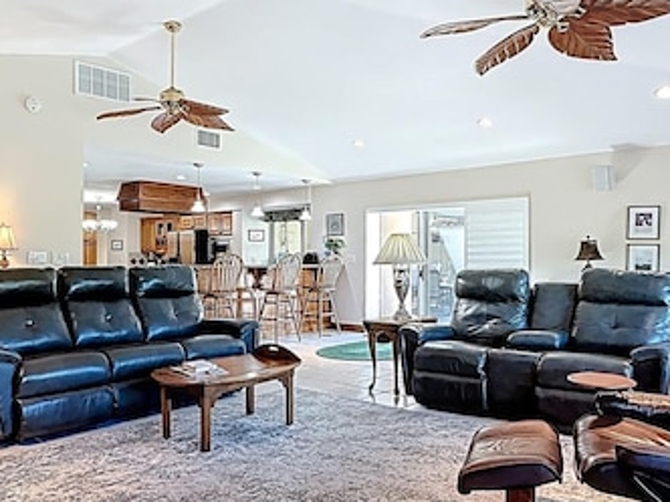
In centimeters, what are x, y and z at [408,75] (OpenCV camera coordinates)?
(71, -167, 628)

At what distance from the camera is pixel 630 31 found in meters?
4.83

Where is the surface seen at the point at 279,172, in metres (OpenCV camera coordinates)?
(-0.79, -1.10, 9.27)

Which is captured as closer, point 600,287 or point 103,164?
point 600,287

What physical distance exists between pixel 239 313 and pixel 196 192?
109 inches

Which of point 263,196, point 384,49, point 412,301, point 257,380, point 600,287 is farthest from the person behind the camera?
point 263,196

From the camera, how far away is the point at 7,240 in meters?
6.14

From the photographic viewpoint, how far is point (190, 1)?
5393 mm

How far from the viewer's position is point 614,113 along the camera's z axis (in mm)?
6376

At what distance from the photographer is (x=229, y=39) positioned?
616 centimetres

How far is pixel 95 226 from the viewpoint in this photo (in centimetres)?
1316

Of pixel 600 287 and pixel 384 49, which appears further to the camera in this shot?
pixel 384 49

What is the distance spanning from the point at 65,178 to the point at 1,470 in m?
3.87

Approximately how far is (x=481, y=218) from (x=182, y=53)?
4.33 meters

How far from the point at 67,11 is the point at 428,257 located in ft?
19.0

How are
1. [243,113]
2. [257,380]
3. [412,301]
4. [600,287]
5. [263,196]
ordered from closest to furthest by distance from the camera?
1. [257,380]
2. [600,287]
3. [243,113]
4. [412,301]
5. [263,196]

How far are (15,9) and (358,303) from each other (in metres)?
6.15

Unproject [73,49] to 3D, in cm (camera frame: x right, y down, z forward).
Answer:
(-257, -197, 647)

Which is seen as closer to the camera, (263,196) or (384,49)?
(384,49)

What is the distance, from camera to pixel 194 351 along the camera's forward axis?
16.4 feet

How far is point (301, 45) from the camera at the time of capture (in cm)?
606

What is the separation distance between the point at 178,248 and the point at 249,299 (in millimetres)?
4044

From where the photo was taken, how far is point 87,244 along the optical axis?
14336 millimetres
